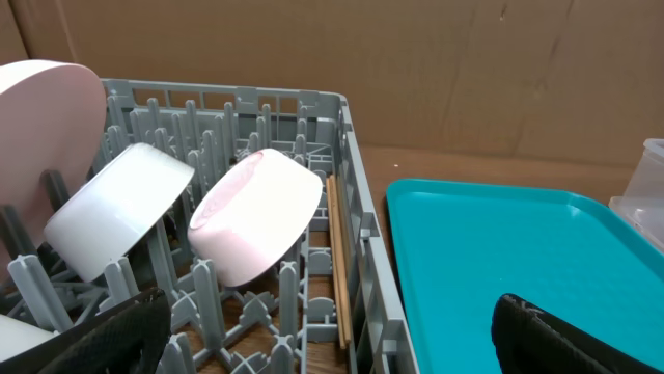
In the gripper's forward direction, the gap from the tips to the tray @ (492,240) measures 25.5 cm.
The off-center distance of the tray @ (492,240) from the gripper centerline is 18.7 cm to the right.
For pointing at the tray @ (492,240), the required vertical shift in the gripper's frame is down.
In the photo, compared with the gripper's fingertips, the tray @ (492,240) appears higher.
